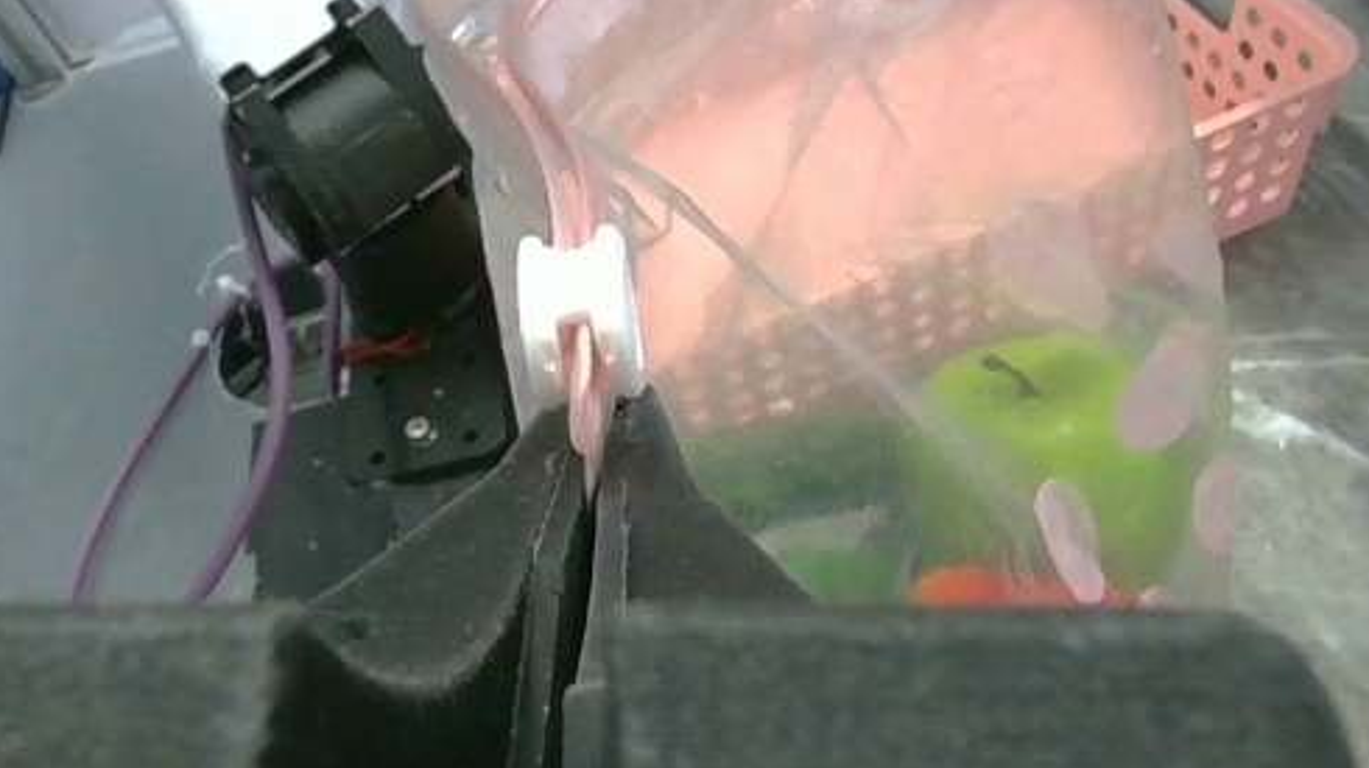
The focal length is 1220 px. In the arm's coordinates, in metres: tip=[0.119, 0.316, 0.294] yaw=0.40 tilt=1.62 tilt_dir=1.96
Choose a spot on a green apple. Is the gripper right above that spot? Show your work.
Green apple: at (1029, 392)
Where the gripper would land: (606, 406)
Offset right in the image ≈ 0.058 m
Offset up in the image ≈ 0.031 m
Image right, in the arm's axes = (cos(yaw), sin(yaw)) = (cos(0.40), sin(0.40)) = (0.921, 0.389)
Image up, in the arm's axes = (-sin(yaw), cos(yaw)) = (-0.389, 0.921)
Move = offset right · image right + offset up · image up = 0.058 · (0.921, 0.389) + 0.031 · (-0.389, 0.921) = (0.041, 0.051) m
New position = tip + move = (0.119, 0.316) + (0.041, 0.051) = (0.160, 0.367) m
Distance to move = √(0.041² + 0.051²) = 0.065 m
Lined up (within 0.02 m)? 0.065 ≥ 0.02, so no
